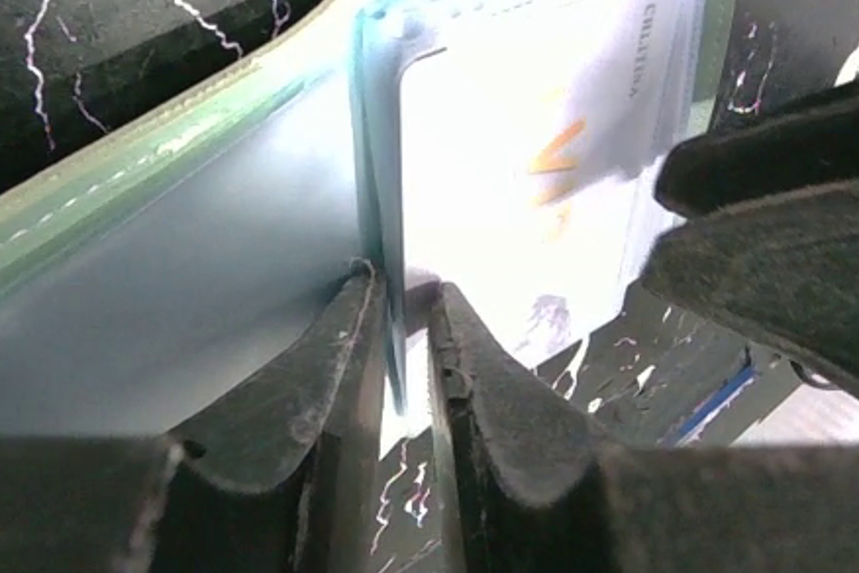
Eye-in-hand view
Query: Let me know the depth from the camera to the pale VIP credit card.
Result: around 14.4 cm
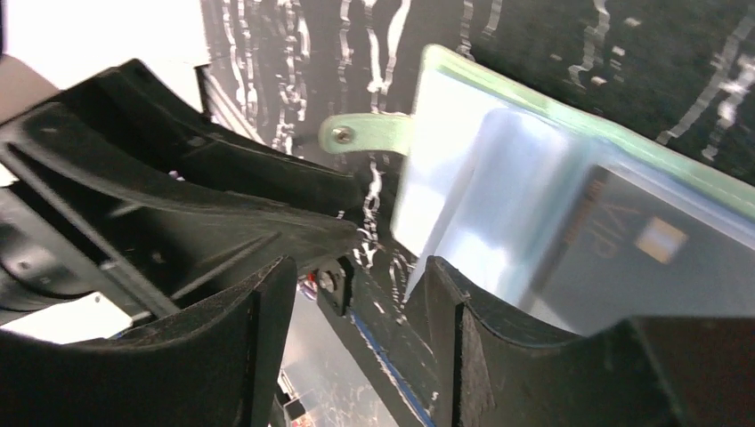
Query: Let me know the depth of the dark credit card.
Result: around 11.5 cm
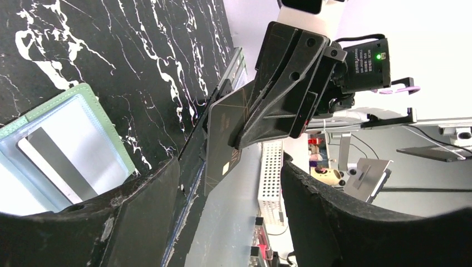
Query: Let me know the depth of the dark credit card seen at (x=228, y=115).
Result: around 16.5 cm
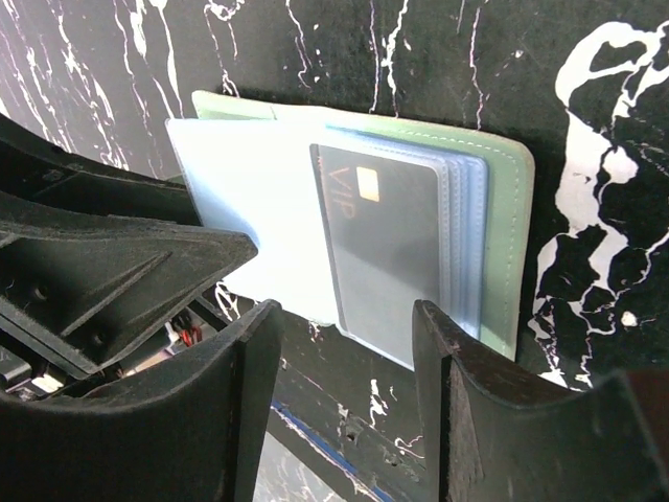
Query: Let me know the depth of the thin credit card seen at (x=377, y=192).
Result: around 15.0 cm
